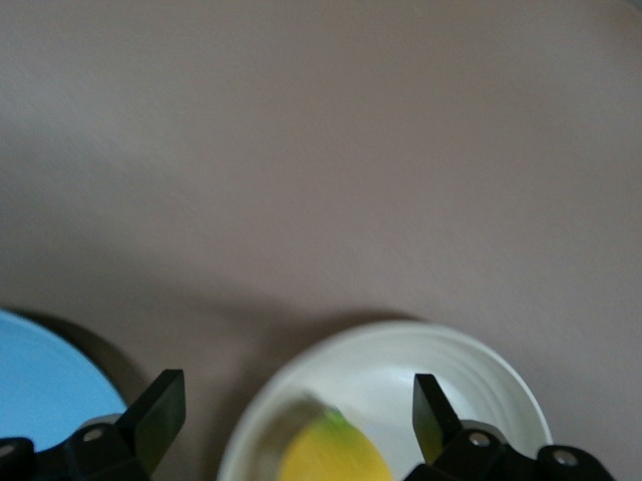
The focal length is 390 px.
Input: what in-plane offset gets the end effector aligned with the lemon at column 328, row 450 in the wrist cam view
Output: right by 0.5 inches, down by 1.6 inches
Input: What distance lies between the cream plate at column 359, row 371 and the tips of the gripper?
Output: approx. 2.7 inches
Input: Say how far the tool tip is from the blue plate at column 54, row 390.
Output: approx. 5.3 inches
Input: How far is the lemon at column 328, row 450 from where the picture was taken?
Output: approx. 7.4 inches
